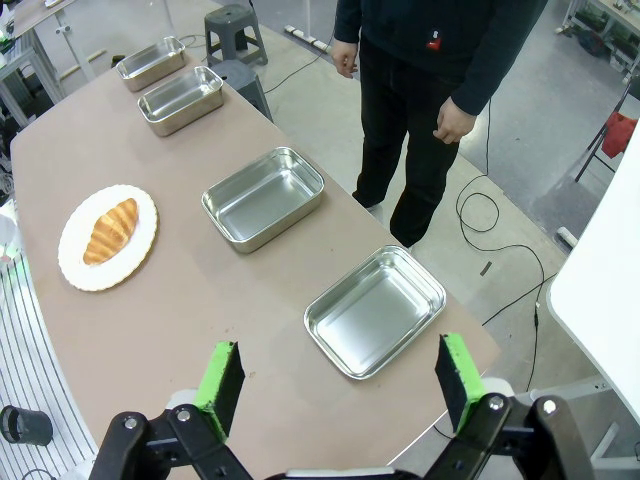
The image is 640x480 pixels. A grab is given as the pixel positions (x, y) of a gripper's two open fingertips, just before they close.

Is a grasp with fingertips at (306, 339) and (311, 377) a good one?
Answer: No

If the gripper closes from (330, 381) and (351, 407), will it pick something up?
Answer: No

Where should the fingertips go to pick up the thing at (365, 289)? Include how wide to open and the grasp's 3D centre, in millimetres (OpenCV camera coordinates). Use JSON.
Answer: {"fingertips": [[397, 323], [423, 348]], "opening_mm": 54, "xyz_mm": [129, 128, 500]}

